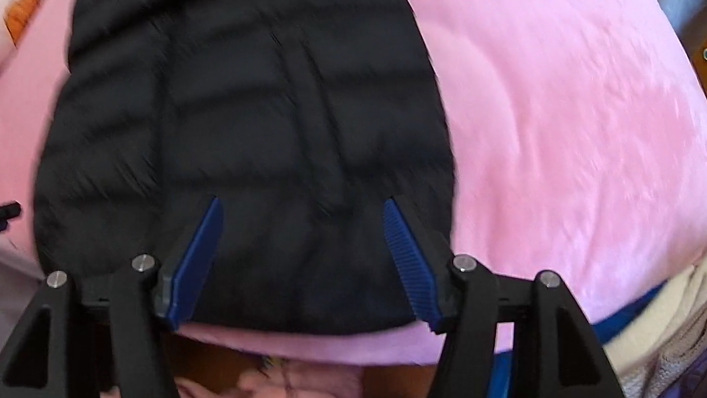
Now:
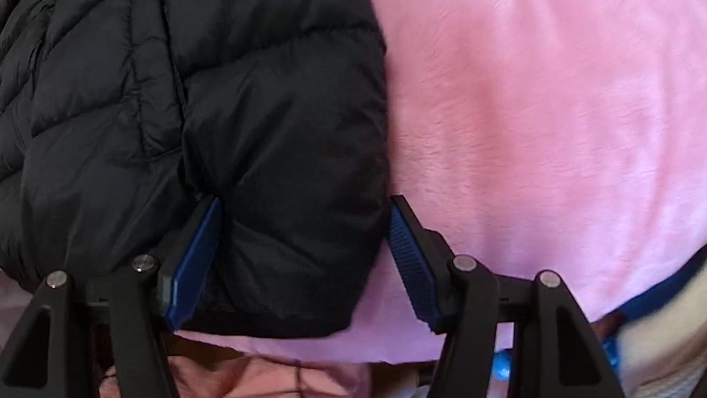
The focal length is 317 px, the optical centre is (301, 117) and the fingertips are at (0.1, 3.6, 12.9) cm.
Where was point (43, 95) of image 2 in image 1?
[195, 154]
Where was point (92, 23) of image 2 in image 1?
[250, 110]
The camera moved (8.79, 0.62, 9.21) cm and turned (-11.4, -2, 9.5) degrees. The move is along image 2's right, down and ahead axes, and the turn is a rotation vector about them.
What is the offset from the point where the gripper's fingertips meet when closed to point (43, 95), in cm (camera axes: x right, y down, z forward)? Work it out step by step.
Match in image 1: (195, 154)
Lens distortion: too large to triangulate
Estimated depth ≈ 15.5 cm
Right of the camera ≈ -16.7 cm
Down from the camera ≈ -1.5 cm
Offset = (right, down, depth) - fingertips = (-16.7, -1.5, 15.5) - (0.1, 3.6, 12.9) = (-16.8, -5.1, 2.6) cm
Between the fingers? no
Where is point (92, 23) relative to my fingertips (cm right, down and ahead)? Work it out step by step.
Match in image 1: (250, 110)
Lens distortion: too large to triangulate
Estimated depth ≈ 15.4 cm
Right of the camera ≈ -12.5 cm
Down from the camera ≈ -5.6 cm
Offset = (right, down, depth) - fingertips = (-12.5, -5.6, 15.4) - (0.1, 3.6, 12.9) = (-12.6, -9.2, 2.5) cm
Between the fingers? no
